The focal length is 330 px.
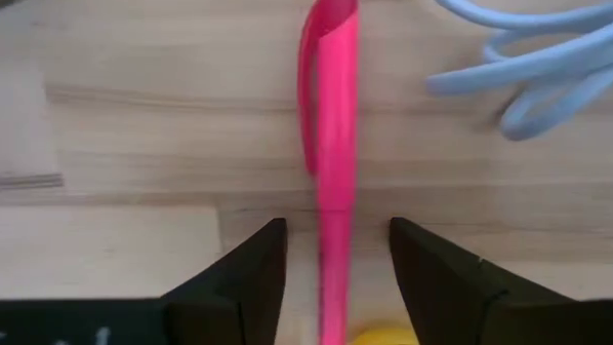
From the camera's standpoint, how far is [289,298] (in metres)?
0.114

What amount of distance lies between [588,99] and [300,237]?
0.278 ft

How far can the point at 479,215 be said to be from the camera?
107 millimetres

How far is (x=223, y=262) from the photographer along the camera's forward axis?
0.074 m

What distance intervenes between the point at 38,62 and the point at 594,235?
0.184 meters

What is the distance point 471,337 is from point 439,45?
77 millimetres

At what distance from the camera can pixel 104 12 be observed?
97mm

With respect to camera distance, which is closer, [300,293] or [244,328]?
[244,328]

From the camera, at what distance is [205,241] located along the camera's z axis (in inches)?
4.35

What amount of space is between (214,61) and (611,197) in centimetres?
13.2

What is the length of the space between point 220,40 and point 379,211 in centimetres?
7.1

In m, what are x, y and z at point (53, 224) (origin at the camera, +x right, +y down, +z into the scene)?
(-0.084, 0.017, 0.110)

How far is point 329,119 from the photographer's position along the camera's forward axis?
9.2cm

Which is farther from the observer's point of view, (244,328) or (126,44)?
(126,44)

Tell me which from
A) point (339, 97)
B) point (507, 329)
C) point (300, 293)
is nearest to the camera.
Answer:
point (507, 329)

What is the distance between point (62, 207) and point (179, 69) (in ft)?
0.199

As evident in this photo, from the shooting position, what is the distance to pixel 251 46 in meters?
0.098

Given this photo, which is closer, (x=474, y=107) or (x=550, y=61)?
(x=550, y=61)

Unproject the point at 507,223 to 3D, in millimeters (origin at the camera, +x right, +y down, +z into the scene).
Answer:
(66, 17, 107)

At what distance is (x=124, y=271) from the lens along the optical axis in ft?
0.371

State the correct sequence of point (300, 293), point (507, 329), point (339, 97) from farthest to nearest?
point (300, 293), point (339, 97), point (507, 329)

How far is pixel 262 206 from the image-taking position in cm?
10.8

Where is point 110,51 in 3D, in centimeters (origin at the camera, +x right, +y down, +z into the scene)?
(-5.8, -3.6, 9.9)
